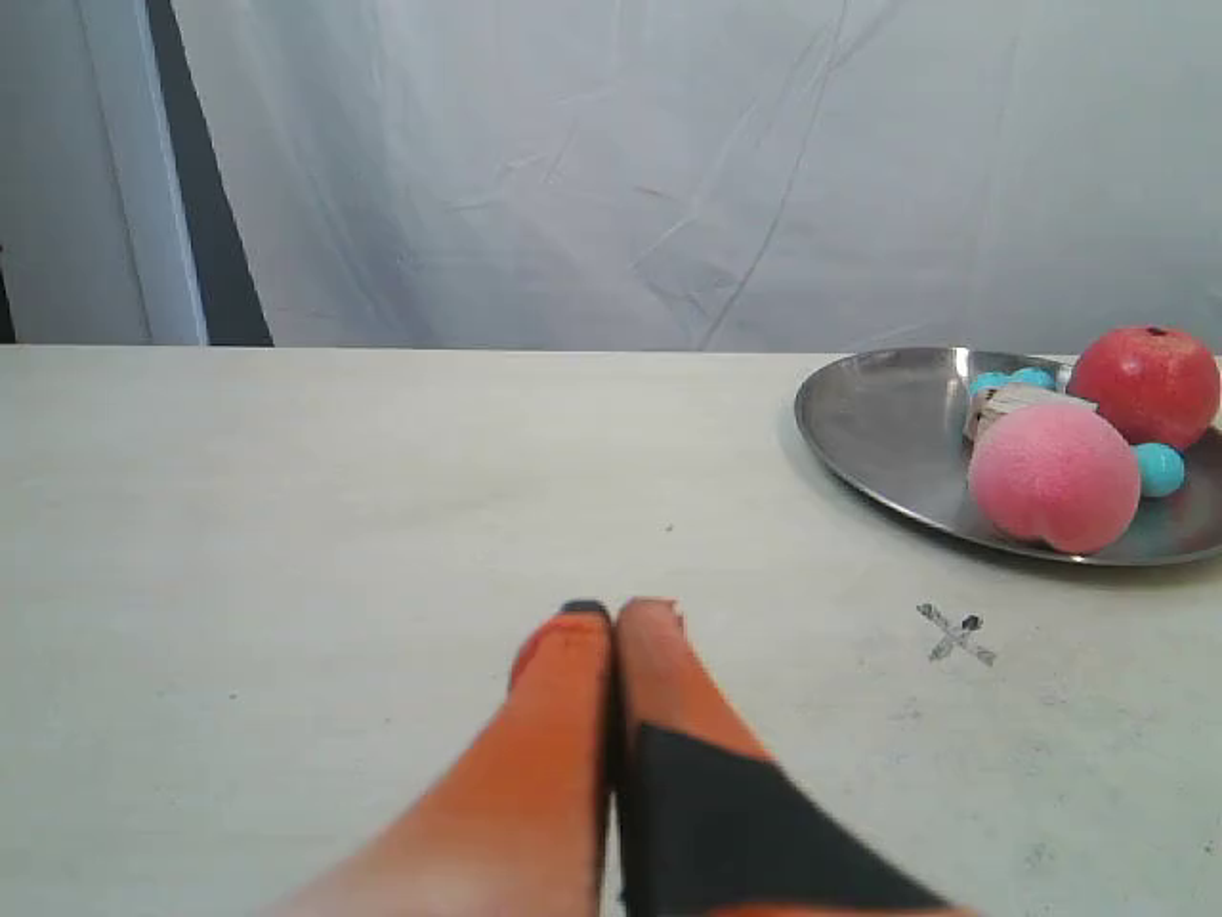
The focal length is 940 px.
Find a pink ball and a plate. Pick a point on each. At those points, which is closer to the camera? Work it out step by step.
Pink ball: pixel (1054, 476), depth ≈ 45.3 cm
Plate: pixel (881, 415), depth ≈ 62.0 cm
Depths: 45.3 < 62.0
Answer: pink ball
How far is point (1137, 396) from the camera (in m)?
0.551
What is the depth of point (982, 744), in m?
0.365
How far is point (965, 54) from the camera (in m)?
0.754
